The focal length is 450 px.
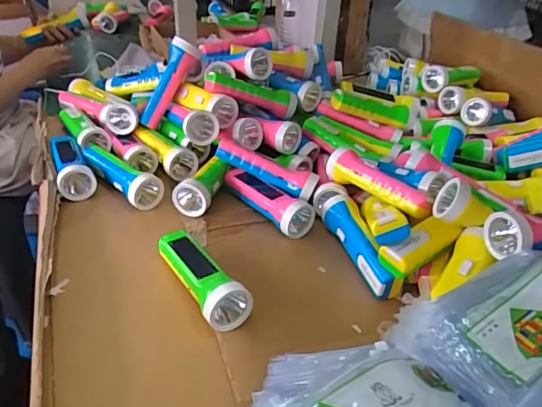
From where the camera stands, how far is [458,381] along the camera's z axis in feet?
1.247

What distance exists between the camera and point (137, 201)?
2.219ft

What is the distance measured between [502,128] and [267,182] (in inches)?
19.06

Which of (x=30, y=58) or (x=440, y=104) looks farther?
(x=30, y=58)

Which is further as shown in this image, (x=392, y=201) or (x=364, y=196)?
(x=364, y=196)

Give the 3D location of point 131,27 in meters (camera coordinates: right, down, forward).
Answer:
(-0.512, -0.647, 1.660)

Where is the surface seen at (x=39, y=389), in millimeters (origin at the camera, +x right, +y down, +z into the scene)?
(-211, 170, 412)

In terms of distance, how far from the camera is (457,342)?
0.403 metres

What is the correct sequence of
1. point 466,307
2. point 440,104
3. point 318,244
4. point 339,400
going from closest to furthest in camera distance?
point 339,400 → point 466,307 → point 318,244 → point 440,104

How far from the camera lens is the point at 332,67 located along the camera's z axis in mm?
1117

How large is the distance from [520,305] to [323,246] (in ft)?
0.868

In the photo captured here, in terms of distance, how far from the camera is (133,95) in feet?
3.062

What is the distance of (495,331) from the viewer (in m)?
0.397

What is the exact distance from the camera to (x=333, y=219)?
0.647 metres

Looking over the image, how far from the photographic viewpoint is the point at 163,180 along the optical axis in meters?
0.706

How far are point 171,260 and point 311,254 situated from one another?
0.183m

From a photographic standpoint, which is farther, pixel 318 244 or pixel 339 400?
pixel 318 244

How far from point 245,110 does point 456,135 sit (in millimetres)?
357

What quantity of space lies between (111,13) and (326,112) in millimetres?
987

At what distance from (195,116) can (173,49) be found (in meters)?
0.174

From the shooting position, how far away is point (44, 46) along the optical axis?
44.42 inches

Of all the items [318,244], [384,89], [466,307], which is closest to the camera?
[466,307]

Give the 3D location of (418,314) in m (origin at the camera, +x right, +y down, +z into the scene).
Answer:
(0.145, 0.109, 0.445)
